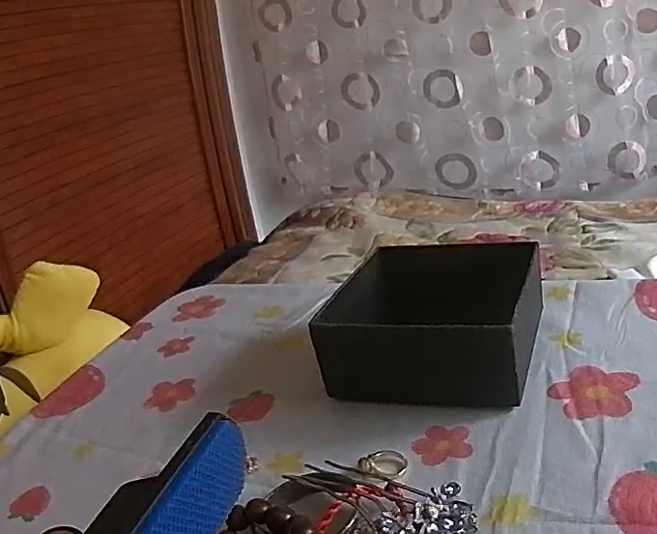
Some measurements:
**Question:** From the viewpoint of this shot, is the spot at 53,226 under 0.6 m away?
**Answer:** No

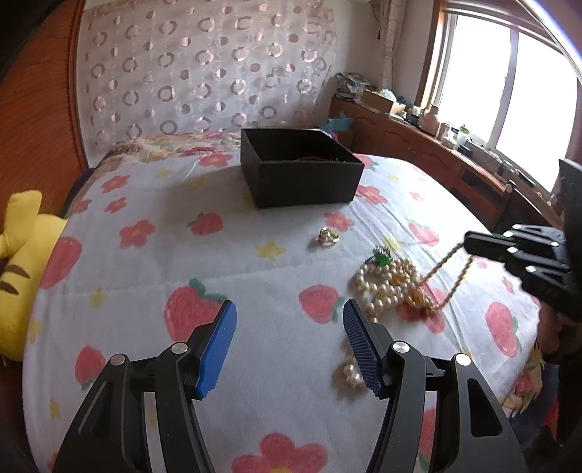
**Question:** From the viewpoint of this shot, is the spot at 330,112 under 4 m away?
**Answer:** Yes

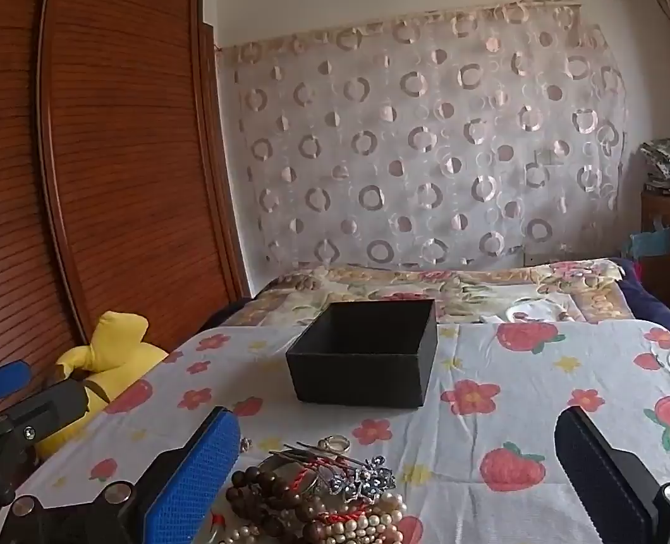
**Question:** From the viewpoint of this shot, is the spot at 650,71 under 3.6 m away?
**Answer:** Yes

